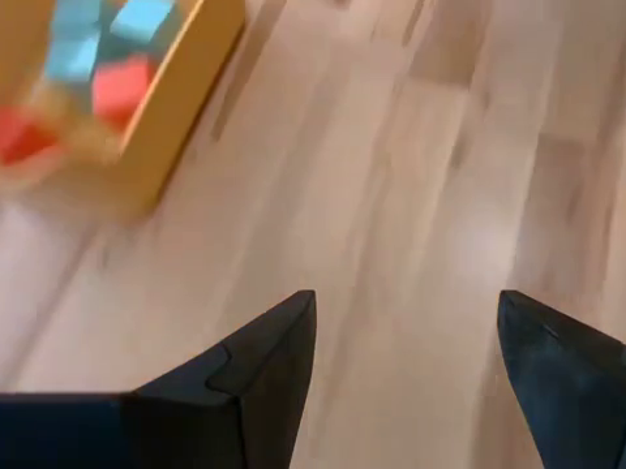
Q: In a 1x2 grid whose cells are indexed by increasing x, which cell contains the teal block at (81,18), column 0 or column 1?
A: column 0
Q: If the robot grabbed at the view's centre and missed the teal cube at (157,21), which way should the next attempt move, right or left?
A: left
